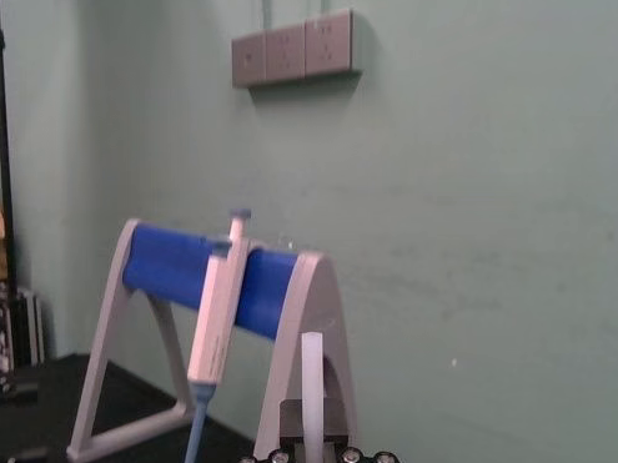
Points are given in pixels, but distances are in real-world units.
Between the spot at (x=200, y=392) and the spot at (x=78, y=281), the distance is 120 centimetres.
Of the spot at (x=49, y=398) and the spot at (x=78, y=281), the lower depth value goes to the spot at (x=49, y=398).
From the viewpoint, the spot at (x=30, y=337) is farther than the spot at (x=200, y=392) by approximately 118 centimetres.
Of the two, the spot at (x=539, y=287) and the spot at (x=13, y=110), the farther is the spot at (x=13, y=110).
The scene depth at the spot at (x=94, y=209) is 134 centimetres.
